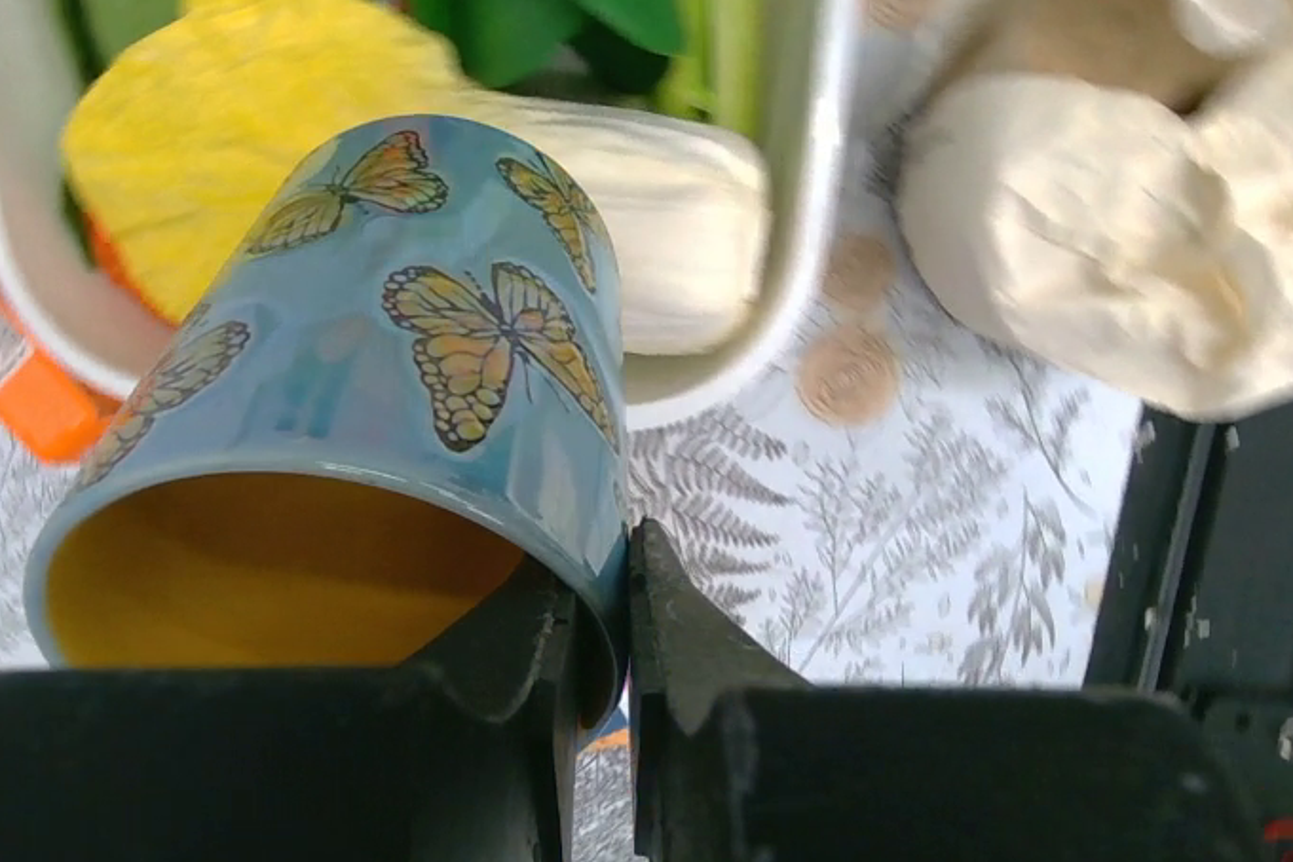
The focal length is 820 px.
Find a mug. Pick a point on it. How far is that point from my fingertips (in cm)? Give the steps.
Where the fingertips would meet: pixel (603, 537), depth ≈ 14.9 cm
Mug: pixel (361, 445), depth ≈ 9.7 cm
Ahead = object depth - fingertip depth = 9.7 - 14.9 = -5.2 cm
Right of the fingertips ≈ -2.8 cm
Down from the fingertips ≈ -1.7 cm
Straight-line distance = √(ahead² + right² + down²) = √((-5.2)² + (-2.8)² + (-1.7)²) = 6.1 cm
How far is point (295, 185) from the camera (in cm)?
15.3
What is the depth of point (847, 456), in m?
0.332
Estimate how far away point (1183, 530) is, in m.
0.329
